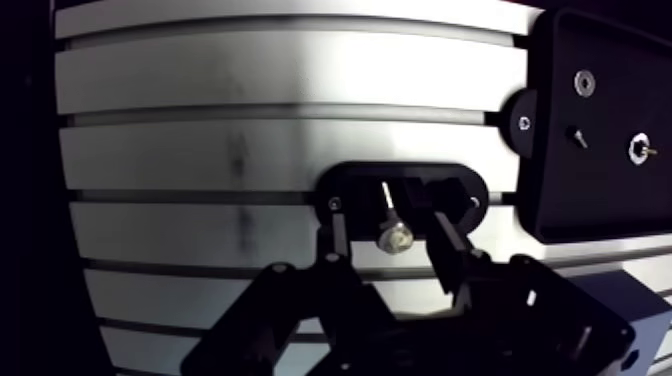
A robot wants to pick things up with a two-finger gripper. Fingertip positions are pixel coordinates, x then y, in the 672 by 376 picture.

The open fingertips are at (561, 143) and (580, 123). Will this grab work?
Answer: Yes

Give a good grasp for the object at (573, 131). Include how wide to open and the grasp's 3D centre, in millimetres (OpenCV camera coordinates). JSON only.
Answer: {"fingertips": [[556, 160], [592, 118]], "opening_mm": 41, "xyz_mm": [165, -35, 209]}

